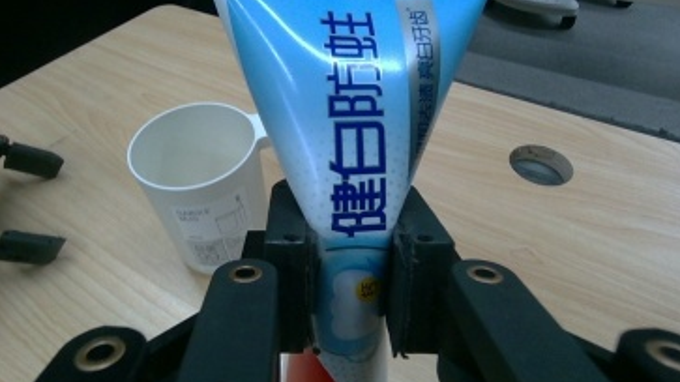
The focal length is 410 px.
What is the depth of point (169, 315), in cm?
26.7
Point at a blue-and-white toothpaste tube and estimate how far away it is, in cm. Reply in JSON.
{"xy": [351, 29], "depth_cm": 7.8}
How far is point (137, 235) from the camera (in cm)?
31.4
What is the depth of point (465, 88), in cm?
42.6
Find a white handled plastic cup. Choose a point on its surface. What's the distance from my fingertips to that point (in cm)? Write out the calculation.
Where the fingertips would meet: at (336, 207), depth ~ 11.2 cm
White handled plastic cup: at (193, 160), depth ~ 28.3 cm
Forward = object depth - fingertip depth = 28.3 - 11.2 = 17.1 cm
Right of the fingertips ~ -8.6 cm
Down from the fingertips ~ -2.3 cm
Straight-line distance = sqrt(forward**2 + right**2 + down**2) = sqrt(17.1**2 + (-8.6)**2 + (-2.3)**2) = 19.3 cm
